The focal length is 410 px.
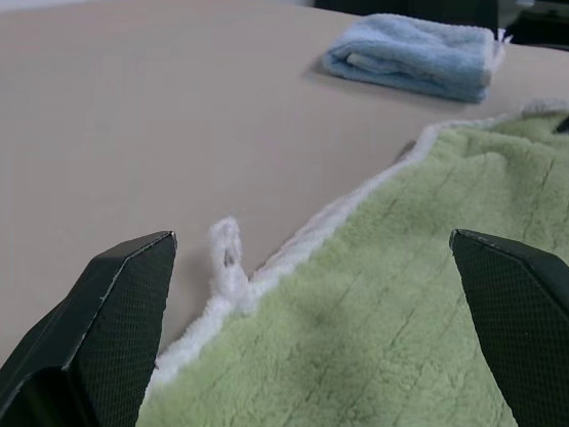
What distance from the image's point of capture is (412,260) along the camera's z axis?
0.163m

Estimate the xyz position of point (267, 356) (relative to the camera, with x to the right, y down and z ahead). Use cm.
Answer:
(-0.5, 4.4, 12.4)

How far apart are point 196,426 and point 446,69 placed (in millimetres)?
366

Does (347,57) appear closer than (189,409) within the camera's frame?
No

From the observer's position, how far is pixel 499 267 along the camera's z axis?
0.082 meters

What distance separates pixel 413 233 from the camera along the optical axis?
17.6 centimetres

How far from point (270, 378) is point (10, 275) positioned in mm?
121

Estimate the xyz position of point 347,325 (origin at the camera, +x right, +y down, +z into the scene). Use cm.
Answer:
(2.0, 3.6, 13.2)

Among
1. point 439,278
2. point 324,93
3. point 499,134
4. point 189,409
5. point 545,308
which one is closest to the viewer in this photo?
point 545,308

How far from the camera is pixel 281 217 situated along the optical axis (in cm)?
20.7

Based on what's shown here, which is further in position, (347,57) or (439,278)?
(347,57)

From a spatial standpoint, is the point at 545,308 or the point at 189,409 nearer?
the point at 545,308

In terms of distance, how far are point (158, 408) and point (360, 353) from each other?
60 millimetres

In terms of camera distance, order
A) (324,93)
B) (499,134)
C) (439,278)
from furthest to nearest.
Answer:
(324,93), (499,134), (439,278)

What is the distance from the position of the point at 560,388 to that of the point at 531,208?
0.152m

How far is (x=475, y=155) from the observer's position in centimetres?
23.2

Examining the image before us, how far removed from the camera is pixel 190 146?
26.6 cm

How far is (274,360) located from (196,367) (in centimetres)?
2.3

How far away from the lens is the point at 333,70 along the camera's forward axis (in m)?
0.412

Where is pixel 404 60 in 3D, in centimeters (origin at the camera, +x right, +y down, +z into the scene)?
(11.3, -14.5, 38.0)

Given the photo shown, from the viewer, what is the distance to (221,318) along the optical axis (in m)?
0.134

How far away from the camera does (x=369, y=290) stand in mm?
147

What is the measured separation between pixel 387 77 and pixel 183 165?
0.247m
